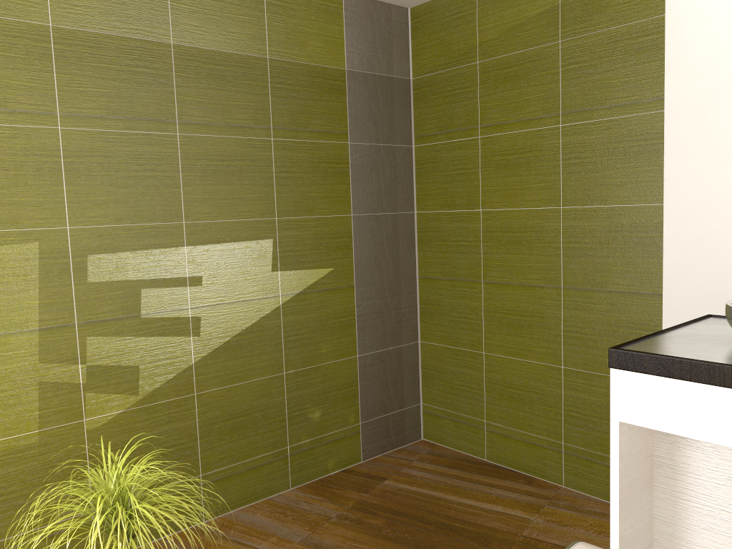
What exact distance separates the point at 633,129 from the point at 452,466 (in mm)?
2106

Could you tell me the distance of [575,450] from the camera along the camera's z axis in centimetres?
333

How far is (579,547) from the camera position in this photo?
1.44m

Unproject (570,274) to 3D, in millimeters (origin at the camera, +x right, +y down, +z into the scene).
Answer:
(1049, 2, 3259)

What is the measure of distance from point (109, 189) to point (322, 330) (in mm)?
1389

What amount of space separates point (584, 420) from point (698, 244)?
3.51 ft

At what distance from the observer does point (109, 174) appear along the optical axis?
2.78 metres

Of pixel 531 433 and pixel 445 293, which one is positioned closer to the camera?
pixel 531 433

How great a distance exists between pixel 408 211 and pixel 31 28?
2.25 metres

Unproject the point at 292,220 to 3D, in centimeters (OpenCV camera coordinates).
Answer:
(-40, -29, 343)

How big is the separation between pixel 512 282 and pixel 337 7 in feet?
5.98

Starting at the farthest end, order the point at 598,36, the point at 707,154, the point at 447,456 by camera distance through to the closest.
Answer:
the point at 447,456 → the point at 598,36 → the point at 707,154

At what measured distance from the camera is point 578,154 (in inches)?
124

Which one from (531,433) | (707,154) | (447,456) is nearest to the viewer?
(707,154)

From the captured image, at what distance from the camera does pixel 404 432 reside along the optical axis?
4.08m

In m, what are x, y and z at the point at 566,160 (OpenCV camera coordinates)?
(1.02, -0.58, 3.21)

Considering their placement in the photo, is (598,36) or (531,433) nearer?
(598,36)

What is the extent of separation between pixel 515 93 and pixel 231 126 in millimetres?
1513

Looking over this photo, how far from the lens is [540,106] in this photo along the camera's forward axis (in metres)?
3.30

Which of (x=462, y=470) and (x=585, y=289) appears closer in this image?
(x=585, y=289)

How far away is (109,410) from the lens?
2836 mm

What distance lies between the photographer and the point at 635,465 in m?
1.76

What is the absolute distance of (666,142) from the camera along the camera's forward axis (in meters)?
2.84
